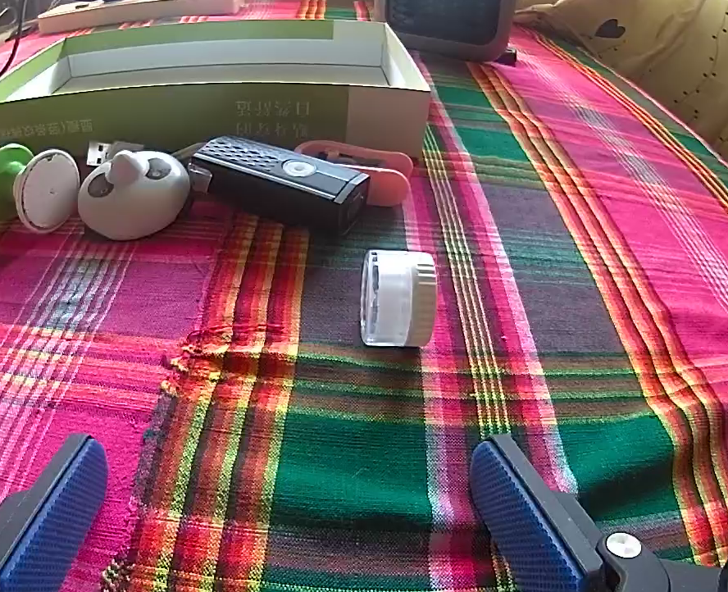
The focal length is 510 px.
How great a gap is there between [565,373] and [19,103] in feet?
0.853

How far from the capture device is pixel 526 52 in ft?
1.532

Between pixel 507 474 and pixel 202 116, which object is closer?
pixel 507 474

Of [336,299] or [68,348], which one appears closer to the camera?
[68,348]

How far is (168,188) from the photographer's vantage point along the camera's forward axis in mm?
176

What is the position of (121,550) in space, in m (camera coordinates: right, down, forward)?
(-0.052, 0.058, 0.093)

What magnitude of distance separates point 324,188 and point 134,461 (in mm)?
107

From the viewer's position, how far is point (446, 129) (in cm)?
27.3

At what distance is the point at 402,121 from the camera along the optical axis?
224mm

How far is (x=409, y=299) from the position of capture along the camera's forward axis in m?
0.133

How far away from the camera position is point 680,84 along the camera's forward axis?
61.0cm

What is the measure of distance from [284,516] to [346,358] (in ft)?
0.168

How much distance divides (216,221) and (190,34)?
20.9cm

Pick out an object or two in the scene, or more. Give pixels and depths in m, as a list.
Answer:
- small white jar (398, 297): 0.134 m

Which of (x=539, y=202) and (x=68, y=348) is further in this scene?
(x=539, y=202)

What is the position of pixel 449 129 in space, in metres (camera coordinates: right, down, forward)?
(0.050, -0.093, 0.273)

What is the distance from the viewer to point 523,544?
8.6 cm

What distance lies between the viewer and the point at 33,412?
0.115 m
